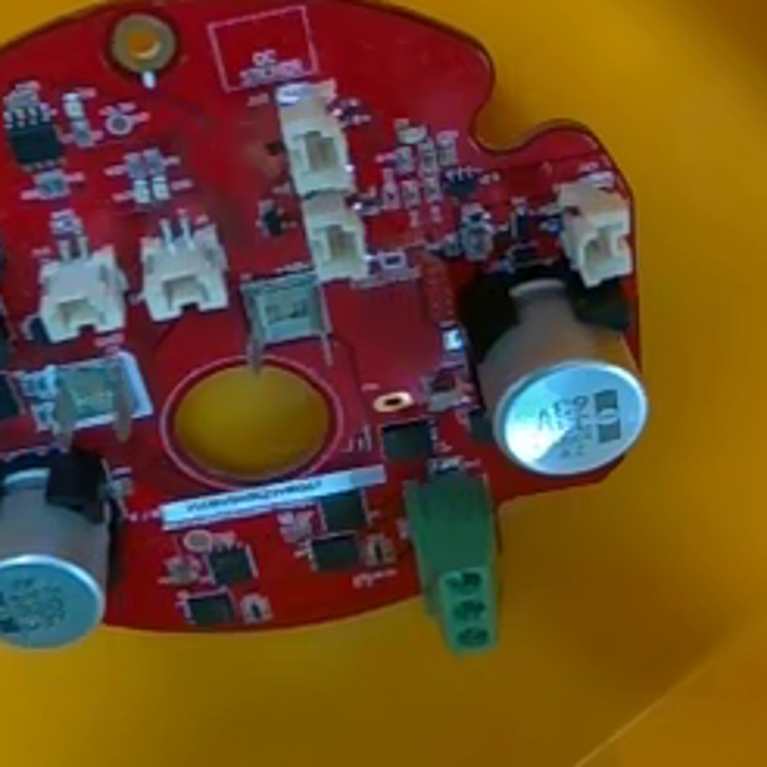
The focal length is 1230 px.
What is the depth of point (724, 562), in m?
0.164
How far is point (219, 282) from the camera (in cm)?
12.6
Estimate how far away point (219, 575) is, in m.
0.159
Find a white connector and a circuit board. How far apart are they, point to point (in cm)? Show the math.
White connector: pixel (593, 235), depth ≈ 12.7 cm
Circuit board: pixel (76, 235), depth ≈ 12.9 cm
Difference across the image ≈ 5.4 cm
Depth difference = 12.9 - 12.7 = 0.2 cm
Straight-line distance = √(difference across the image² + depth difference²) = √(5.4² + 0.2²) = 5.4 cm
